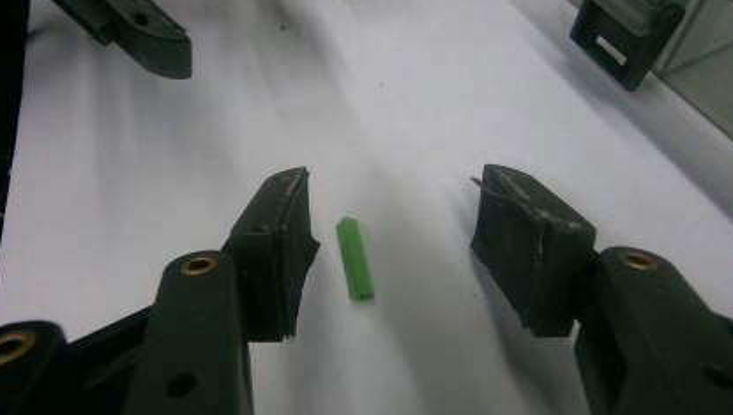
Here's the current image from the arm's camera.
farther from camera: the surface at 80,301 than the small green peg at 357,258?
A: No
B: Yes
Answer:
B
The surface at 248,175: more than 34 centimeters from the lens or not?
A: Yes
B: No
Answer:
B
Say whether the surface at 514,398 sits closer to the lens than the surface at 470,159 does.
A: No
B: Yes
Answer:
B
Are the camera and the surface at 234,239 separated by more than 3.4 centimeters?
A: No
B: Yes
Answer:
B
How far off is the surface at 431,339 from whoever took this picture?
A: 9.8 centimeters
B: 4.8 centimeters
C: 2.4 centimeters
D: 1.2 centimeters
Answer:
A
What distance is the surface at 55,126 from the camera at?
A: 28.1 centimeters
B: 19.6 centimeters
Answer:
B
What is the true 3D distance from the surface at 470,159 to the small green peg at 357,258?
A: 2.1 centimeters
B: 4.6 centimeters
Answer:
B
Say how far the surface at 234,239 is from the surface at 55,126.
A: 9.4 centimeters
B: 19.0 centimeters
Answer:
B
